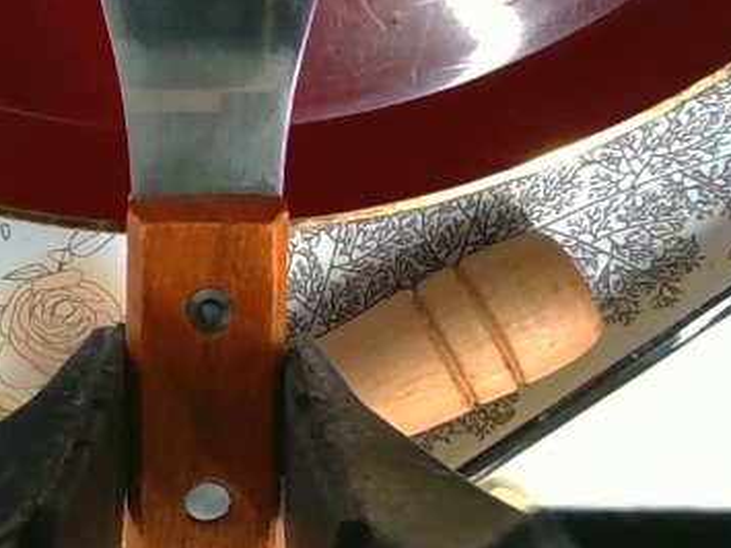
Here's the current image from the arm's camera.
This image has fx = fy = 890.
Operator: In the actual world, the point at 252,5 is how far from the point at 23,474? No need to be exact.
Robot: 6 cm
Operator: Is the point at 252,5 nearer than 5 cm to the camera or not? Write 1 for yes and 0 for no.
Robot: 0
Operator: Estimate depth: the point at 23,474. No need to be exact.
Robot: 8 cm
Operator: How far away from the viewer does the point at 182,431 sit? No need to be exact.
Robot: 12 cm
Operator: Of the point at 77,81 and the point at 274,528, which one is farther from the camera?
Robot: the point at 77,81
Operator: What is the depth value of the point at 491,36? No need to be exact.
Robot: 17 cm
